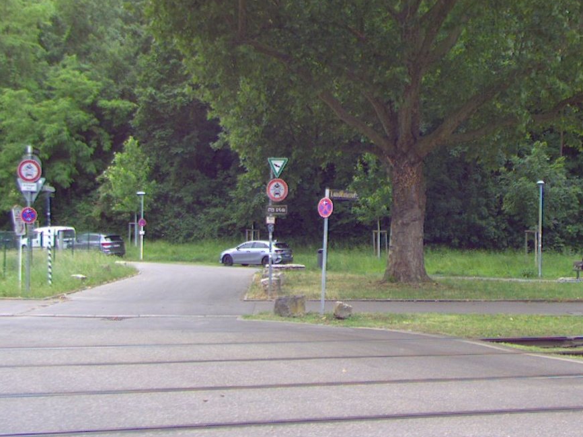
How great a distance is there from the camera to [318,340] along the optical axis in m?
9.87

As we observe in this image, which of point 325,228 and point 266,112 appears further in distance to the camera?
point 325,228

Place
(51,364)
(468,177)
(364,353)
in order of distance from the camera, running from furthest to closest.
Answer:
(468,177) → (364,353) → (51,364)

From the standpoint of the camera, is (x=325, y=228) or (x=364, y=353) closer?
(x=364, y=353)

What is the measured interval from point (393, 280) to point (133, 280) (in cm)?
849

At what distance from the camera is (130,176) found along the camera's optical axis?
1729 inches

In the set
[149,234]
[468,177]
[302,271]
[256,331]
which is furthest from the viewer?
[149,234]

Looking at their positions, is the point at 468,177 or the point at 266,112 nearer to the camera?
the point at 266,112

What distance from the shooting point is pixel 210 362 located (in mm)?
8015

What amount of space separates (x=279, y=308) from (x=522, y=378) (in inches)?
322

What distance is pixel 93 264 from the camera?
78.7 ft

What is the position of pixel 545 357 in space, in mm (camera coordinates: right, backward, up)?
(3395, -8634, -1783)

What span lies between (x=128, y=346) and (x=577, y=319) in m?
9.37

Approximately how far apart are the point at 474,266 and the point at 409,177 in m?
9.96

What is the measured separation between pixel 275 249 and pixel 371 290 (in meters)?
17.0

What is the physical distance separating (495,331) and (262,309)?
17.4 ft

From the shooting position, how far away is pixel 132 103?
54724 mm

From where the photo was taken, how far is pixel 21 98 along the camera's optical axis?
162 feet

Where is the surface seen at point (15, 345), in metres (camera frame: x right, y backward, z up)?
(-3.71, -8.98, -1.66)

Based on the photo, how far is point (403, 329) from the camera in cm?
1121

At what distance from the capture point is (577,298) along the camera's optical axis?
1739 centimetres

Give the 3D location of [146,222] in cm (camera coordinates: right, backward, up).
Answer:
(-1028, -4754, -27)

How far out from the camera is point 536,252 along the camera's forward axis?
31.9 metres
